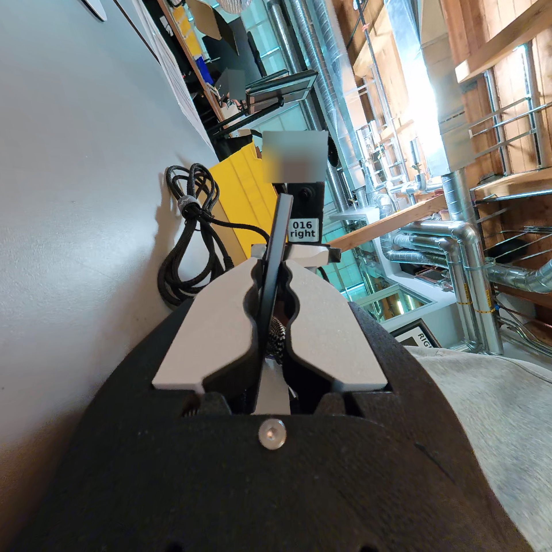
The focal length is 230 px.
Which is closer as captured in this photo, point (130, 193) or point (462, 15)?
point (130, 193)

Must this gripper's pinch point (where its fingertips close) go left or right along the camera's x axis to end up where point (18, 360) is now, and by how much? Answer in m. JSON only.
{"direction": "left", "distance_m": 0.070}

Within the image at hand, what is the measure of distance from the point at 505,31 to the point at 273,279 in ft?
10.51

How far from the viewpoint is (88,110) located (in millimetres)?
146

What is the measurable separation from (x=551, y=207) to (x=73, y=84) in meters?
3.72

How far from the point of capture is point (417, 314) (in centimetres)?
308.4

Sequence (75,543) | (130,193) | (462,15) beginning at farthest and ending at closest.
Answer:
(462,15)
(130,193)
(75,543)

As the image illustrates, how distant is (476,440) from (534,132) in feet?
10.95

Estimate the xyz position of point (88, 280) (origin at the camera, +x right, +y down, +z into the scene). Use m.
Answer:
(-0.078, 0.002, 0.096)

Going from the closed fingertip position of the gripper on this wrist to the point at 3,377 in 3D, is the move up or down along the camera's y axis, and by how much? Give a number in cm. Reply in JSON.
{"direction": "down", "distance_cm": 3.6}

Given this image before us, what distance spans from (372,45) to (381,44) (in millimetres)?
151

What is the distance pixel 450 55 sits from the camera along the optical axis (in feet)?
6.90

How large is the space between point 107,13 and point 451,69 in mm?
3051

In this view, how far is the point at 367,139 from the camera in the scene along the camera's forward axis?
4337 mm

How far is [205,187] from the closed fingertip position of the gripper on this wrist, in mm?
194

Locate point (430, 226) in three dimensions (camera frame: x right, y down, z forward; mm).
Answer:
(1815, -582, 2716)

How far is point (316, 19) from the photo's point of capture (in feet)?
13.26

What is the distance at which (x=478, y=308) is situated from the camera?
98.99 inches

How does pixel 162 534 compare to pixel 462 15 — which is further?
pixel 462 15

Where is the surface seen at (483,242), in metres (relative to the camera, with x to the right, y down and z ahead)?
(2.609, -0.422, 2.917)

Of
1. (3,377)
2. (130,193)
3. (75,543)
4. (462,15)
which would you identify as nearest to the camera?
(75,543)

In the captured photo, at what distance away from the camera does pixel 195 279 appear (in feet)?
0.51

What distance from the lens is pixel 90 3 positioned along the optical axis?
213 mm

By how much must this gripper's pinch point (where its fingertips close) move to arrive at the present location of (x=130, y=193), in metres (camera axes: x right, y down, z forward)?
(-0.095, -0.046, 0.010)

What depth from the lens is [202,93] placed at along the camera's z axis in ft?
9.27

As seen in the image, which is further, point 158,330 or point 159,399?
point 158,330

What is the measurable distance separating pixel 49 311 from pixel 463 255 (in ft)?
10.20
